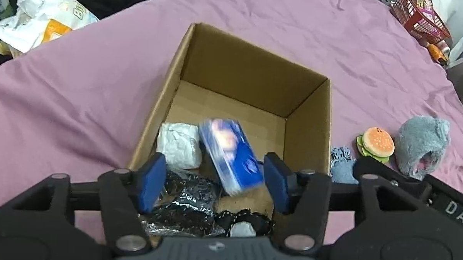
Operator: How far is the fluffy grey-blue plush toy at pixel (421, 142) from me, looking through this camera? Round it.
Robot: ~13 inches
Operator: How far is the cardboard box at pixel (219, 75) from me, looking through this camera? Round it.
Robot: ~13 inches
Operator: How far is the pink bedsheet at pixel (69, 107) from me, looking through this camera? Round it.
Robot: ~11 inches
Operator: How far is the red basket from me, looking through this camera? Round it.
Robot: ~24 inches
Operator: How far is the blue packet from me, looking through this camera? Round it.
Robot: ~10 inches
Operator: Let me know the length of the blue packet. Round it.
Robot: ~3 inches
